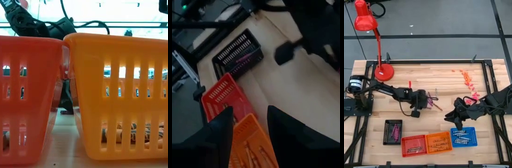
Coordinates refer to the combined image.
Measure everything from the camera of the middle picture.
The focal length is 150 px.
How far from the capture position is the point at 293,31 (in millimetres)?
442

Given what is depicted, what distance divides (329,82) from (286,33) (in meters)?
0.195

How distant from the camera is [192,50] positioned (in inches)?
27.69

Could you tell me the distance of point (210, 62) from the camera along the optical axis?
590mm

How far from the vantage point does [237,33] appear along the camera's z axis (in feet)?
1.908

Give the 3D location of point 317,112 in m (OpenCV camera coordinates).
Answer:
(0.120, 0.056, 0.317)

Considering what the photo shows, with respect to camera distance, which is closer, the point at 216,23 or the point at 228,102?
the point at 228,102

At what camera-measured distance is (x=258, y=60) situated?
1.462ft

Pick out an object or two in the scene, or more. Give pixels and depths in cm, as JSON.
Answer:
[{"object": "orange basket", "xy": [253, 144], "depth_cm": 34.6}]

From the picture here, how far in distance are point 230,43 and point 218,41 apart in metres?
0.153

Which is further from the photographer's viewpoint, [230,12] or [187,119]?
[187,119]

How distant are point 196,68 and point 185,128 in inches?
52.33

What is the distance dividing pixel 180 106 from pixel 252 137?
1853 millimetres

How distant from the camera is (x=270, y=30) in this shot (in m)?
0.491

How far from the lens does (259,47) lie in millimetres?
407

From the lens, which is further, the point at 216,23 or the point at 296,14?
the point at 216,23

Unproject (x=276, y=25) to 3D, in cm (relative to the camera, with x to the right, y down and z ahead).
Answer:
(6.3, -18.5, 48.8)

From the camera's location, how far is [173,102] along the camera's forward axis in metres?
2.043
